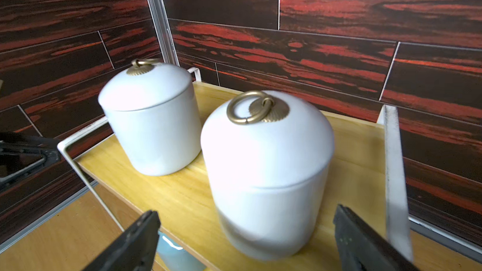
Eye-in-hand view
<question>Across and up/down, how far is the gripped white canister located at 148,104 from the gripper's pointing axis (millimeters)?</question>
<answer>left by 71 mm, up by 25 mm</answer>
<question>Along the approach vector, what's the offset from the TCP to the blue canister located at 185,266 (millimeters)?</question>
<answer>~77 mm</answer>
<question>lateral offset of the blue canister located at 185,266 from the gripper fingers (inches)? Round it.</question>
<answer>left by 3 in</answer>
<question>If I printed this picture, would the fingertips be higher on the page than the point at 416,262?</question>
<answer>yes</answer>
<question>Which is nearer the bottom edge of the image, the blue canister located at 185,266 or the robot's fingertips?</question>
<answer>the blue canister located at 185,266</answer>
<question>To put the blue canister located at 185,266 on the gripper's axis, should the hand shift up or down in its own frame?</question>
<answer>down</answer>
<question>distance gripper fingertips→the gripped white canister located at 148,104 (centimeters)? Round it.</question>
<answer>~10 cm</answer>
